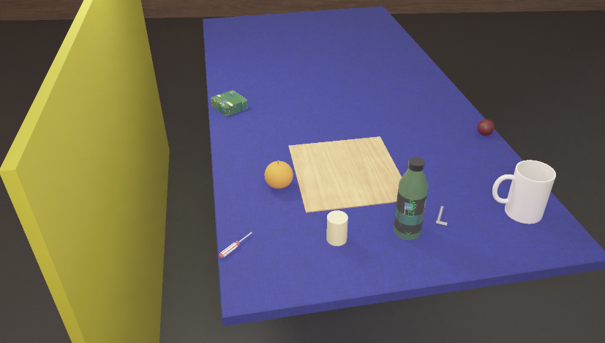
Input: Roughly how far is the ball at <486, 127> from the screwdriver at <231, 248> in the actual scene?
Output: ~73.6 centimeters
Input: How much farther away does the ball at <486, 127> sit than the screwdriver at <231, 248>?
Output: ~31.3 centimeters
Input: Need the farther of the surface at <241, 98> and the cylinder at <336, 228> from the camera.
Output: the surface at <241, 98>
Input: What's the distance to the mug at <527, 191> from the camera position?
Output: ~106.4 centimeters
